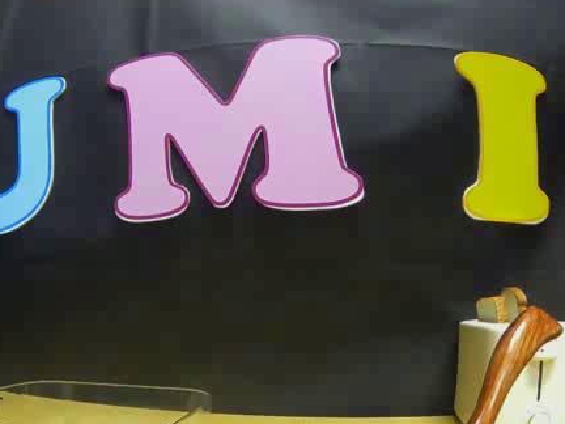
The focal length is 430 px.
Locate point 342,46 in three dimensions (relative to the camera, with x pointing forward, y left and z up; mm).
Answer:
(619, -106, 302)

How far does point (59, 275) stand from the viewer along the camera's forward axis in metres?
0.60

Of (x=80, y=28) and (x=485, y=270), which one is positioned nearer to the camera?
(x=485, y=270)

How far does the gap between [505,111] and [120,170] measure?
605 mm

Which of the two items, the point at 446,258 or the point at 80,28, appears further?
the point at 80,28

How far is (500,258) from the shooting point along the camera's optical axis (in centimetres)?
58.5

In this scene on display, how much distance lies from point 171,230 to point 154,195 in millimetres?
65

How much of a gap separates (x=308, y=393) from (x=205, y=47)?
0.64 m

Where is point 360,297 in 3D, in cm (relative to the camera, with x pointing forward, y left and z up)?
(59.1, -11.5, -13.4)

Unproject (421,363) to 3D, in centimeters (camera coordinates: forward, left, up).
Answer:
(58.1, -22.3, -24.2)

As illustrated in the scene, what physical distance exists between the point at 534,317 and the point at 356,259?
397 mm

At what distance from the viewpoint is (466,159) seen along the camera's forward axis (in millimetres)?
591

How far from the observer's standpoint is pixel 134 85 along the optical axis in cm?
62.6

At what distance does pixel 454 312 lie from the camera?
0.58m

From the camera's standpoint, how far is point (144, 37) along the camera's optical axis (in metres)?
0.65

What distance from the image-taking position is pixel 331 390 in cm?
58.2

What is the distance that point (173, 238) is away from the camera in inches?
23.61

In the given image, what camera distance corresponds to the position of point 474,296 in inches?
23.01

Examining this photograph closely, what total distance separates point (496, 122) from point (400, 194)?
21.7 cm

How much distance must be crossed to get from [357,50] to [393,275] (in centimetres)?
39.2
